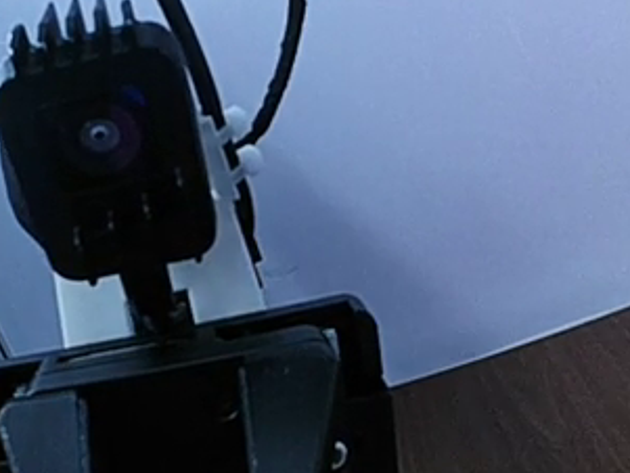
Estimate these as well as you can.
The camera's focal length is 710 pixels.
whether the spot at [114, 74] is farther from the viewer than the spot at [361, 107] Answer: no
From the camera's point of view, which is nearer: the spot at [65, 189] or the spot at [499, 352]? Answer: Comparing how far the spot at [65, 189] and the spot at [499, 352] are from the camera, the nearer is the spot at [65, 189].
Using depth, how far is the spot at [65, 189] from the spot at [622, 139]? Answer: In the real scene, the spot at [65, 189] and the spot at [622, 139] are separated by 74.8 cm, point to point.
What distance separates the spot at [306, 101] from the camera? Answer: The spot at [306, 101] lies at roughly 70.0 cm from the camera.
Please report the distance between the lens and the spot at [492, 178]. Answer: The estimated depth of the spot at [492, 178] from the camera is 75.0 cm.
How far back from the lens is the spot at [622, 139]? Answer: The estimated depth of the spot at [622, 139] from the camera is 75.3 cm.
